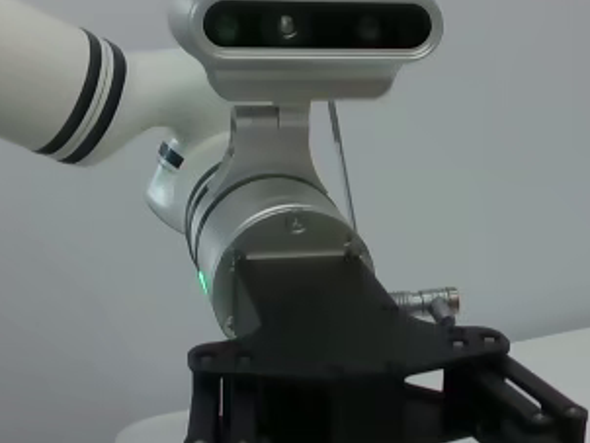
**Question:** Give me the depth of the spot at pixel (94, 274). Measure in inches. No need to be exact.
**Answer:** 33 inches from the camera.

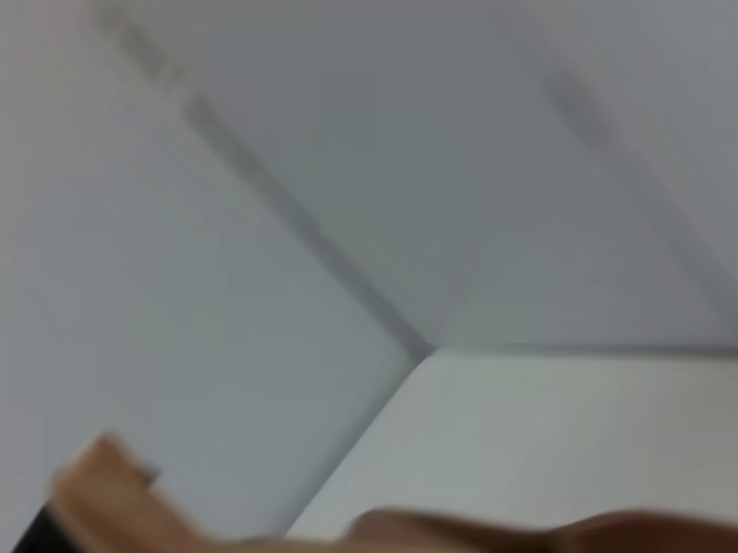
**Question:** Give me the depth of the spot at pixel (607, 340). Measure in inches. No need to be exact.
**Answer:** 28 inches from the camera.

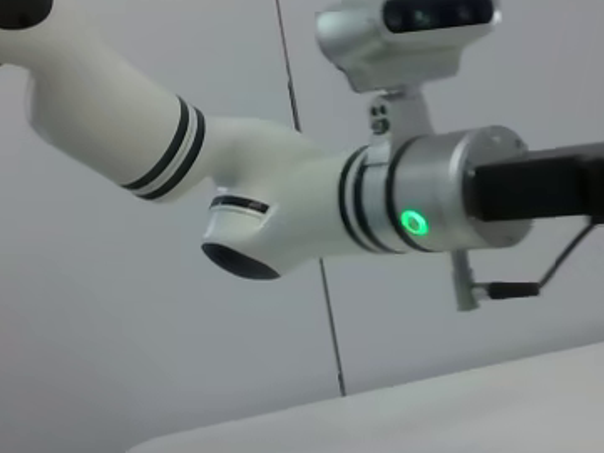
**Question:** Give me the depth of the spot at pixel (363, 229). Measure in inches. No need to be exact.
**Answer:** 21 inches from the camera.

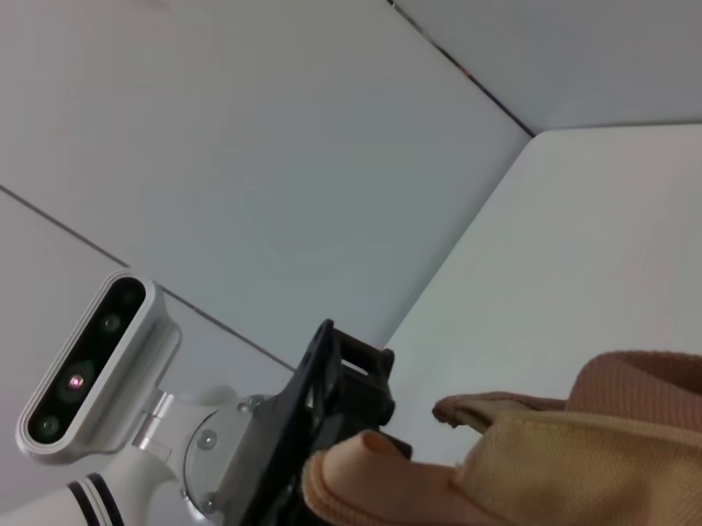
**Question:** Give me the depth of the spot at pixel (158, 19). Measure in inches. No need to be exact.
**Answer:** 27 inches from the camera.

